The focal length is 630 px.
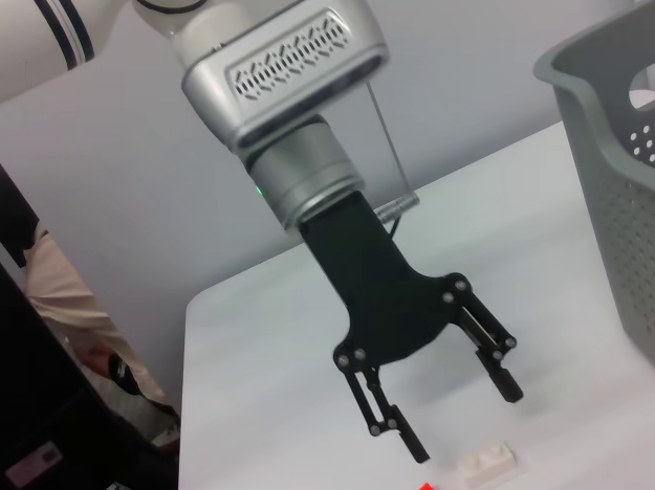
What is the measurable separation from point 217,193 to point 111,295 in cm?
17.7

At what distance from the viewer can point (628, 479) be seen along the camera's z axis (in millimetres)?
334

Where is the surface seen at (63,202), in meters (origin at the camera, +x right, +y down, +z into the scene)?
(-0.287, -0.046, 0.701)

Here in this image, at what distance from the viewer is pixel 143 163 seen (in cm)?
69.9

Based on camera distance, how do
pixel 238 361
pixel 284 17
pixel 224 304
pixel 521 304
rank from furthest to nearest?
pixel 224 304 → pixel 238 361 → pixel 521 304 → pixel 284 17

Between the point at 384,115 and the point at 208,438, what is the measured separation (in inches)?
16.38

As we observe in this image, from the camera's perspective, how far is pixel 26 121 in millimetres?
662

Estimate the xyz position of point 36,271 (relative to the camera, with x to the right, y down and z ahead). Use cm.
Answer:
(-73.0, 6.7, 161.5)

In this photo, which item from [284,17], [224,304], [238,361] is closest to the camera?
[284,17]

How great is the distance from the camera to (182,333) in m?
0.789

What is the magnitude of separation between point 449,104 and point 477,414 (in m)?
0.437

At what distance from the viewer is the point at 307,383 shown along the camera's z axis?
20.24 inches

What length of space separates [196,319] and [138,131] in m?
0.211

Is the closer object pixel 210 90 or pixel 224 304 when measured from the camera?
pixel 210 90

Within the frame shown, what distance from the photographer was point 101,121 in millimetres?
674

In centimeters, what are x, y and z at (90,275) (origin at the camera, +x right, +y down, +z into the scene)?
(-27.3, 3.6, 74.1)

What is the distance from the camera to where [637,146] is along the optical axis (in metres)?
0.407

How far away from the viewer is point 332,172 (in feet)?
1.139

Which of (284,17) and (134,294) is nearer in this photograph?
(284,17)

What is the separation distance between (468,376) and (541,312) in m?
0.076

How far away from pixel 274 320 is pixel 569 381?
0.298 m

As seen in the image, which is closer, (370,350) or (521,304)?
(370,350)

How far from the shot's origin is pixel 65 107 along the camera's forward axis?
2.174 ft
